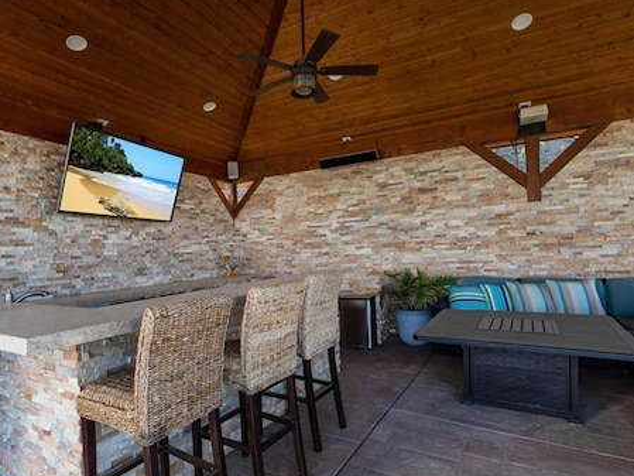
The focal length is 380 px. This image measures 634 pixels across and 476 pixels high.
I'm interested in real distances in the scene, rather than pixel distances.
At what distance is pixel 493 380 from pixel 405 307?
208cm

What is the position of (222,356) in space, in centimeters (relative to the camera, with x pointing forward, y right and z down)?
(176, -46, 57)

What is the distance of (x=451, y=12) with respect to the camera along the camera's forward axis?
3.95 m

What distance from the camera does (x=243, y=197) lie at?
6870 millimetres

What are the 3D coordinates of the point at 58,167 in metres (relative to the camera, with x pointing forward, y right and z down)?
(4.09, -2.98, -0.81)

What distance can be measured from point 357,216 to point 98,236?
12.1 feet

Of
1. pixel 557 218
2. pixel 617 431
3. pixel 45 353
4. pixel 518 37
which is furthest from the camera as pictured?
pixel 557 218

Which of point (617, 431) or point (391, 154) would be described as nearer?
point (617, 431)

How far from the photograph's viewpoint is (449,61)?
4.51 m

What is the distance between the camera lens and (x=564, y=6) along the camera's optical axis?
150 inches

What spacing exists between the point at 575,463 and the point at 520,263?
10.1 ft

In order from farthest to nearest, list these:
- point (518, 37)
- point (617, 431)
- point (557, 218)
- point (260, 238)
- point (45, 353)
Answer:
point (260, 238) > point (557, 218) > point (518, 37) > point (617, 431) > point (45, 353)

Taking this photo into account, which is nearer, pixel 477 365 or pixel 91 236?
pixel 477 365

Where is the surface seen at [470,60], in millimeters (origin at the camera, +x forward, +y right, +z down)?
(4471, 1684, -1976)

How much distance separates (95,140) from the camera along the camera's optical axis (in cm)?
410

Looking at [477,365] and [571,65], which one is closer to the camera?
[477,365]

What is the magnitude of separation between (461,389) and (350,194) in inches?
131

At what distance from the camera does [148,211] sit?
5.01 metres

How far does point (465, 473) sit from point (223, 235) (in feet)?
17.4

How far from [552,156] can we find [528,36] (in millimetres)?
1580

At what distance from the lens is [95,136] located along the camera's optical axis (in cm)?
409

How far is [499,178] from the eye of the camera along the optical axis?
522 cm

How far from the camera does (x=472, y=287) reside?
4.87 metres
